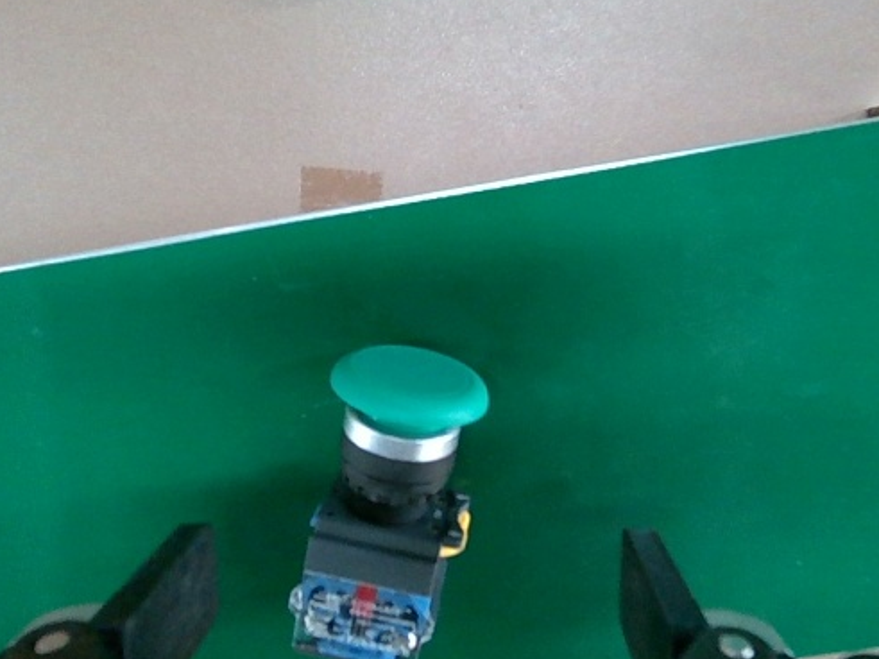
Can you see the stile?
No.
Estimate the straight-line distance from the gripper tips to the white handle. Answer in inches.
Not found.
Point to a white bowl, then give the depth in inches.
White bowl not visible.
